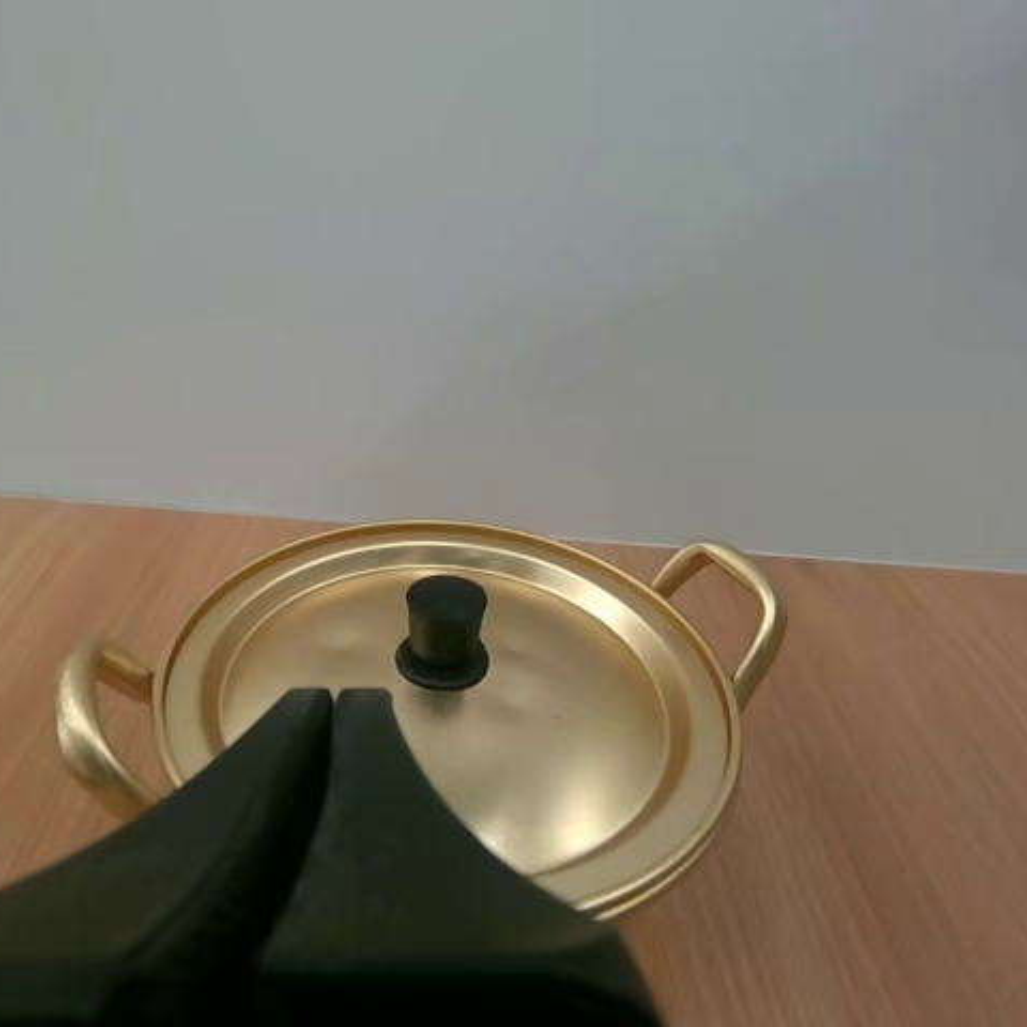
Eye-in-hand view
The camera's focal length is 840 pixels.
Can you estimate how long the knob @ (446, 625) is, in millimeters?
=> approx. 30 mm
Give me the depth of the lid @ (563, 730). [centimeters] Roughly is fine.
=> approx. 21 cm
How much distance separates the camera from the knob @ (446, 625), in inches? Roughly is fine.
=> approx. 8 in
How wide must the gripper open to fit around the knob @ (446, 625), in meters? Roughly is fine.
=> approx. 0.02 m
